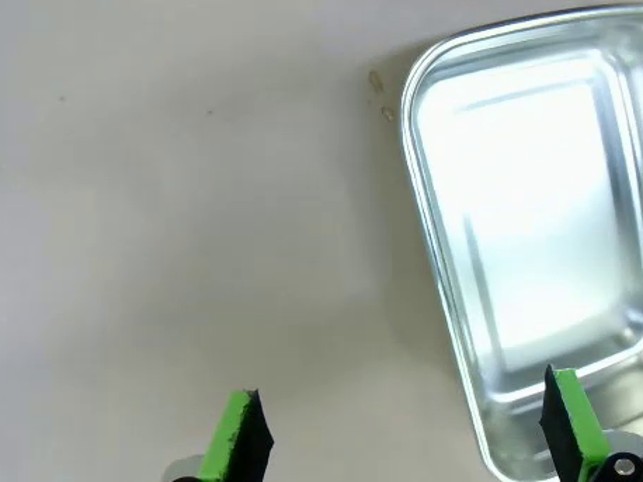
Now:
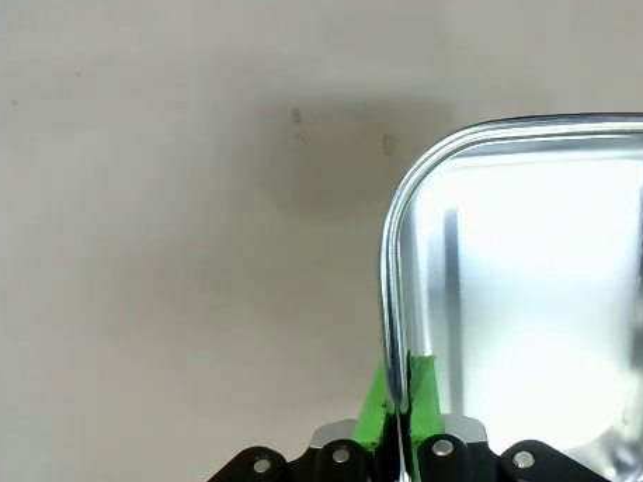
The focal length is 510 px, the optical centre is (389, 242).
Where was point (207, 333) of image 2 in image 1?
[325, 399]
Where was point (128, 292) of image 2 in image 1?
[208, 371]
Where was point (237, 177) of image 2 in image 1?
[319, 185]
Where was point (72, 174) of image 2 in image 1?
[93, 237]
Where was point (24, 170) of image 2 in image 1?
[33, 247]
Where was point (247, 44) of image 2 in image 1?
[286, 0]
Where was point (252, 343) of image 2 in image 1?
[387, 397]
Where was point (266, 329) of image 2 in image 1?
[402, 376]
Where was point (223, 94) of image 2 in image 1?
[271, 76]
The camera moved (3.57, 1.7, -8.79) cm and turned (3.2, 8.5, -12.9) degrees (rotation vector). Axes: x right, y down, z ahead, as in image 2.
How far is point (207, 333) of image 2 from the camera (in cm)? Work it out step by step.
Same point in image 1: (325, 399)
Lens distortion: too large to triangulate
Estimated depth ~ 31.5 cm
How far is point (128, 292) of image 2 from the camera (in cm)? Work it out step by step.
Same point in image 1: (208, 371)
Lens distortion: too large to triangulate
Estimated depth ~ 29.8 cm
